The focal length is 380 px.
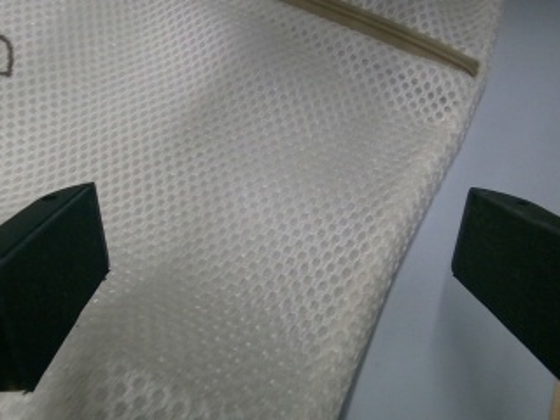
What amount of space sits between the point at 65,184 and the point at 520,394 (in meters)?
0.16

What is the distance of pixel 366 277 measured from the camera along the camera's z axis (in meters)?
0.12

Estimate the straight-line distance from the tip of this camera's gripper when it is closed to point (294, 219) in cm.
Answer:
2.0

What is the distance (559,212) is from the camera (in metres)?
0.14

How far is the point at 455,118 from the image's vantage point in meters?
0.15

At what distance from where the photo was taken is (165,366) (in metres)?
0.10

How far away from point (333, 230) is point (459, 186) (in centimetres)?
5.3

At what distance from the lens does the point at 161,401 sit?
98mm

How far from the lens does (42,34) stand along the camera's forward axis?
0.499 feet

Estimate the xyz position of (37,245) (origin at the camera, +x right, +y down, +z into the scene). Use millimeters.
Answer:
(-42, 6, 63)

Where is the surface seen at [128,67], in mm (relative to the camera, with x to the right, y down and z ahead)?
(-62, -58, 151)

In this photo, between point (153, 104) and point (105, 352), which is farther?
point (153, 104)

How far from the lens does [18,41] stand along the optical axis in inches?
5.90

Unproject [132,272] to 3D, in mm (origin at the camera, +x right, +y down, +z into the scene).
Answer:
(-47, 20, 118)

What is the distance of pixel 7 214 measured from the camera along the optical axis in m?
0.12

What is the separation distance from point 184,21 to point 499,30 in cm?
13.7

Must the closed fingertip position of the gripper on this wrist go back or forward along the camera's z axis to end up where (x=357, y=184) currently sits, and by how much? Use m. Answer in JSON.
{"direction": "forward", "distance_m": 0.025}

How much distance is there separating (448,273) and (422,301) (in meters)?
0.01

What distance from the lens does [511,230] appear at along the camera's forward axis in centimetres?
8.2

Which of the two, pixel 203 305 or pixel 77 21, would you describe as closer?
pixel 203 305

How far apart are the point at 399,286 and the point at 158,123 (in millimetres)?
105

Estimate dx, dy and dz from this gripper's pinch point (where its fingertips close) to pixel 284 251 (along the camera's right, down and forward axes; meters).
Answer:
(-0.001, 0.012, 0.014)

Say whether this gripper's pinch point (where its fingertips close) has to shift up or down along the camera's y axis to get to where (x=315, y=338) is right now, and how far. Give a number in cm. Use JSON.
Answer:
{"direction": "down", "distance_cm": 3.6}
